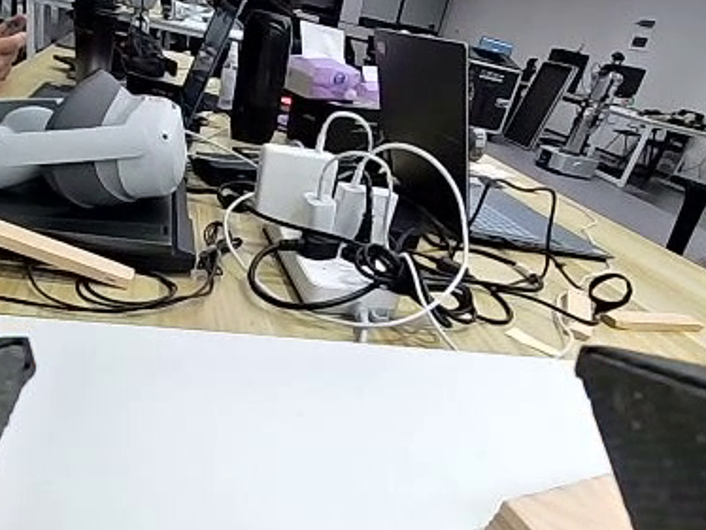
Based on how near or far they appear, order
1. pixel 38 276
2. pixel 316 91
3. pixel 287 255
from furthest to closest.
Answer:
pixel 316 91
pixel 287 255
pixel 38 276

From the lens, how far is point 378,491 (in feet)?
0.986

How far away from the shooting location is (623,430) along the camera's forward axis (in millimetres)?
80

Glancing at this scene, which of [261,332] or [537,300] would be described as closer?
[261,332]

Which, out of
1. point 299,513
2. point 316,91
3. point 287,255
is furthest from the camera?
point 316,91

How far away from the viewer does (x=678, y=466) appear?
2.72 inches

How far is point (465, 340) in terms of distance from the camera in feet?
1.717

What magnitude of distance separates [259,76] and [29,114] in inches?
23.77

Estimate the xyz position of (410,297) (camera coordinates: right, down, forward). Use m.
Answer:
(0.052, 0.030, 0.526)

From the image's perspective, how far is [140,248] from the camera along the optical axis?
1.568 ft

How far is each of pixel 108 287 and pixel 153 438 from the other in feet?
0.616

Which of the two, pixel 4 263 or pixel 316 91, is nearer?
pixel 4 263

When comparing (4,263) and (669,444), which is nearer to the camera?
(669,444)

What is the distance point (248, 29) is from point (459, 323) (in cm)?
74.0

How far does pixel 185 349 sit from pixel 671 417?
346mm

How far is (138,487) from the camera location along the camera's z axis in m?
0.260

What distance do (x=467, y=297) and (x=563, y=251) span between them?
34.9cm

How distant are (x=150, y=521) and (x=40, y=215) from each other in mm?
331

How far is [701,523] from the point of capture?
6.5cm

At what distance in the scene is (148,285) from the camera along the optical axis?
0.461 metres

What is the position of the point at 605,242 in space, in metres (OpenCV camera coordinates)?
(0.400, -0.032, 0.967)

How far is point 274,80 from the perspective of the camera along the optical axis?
42.39 inches

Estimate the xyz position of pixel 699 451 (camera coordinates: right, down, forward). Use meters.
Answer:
(0.039, 0.021, 0.066)
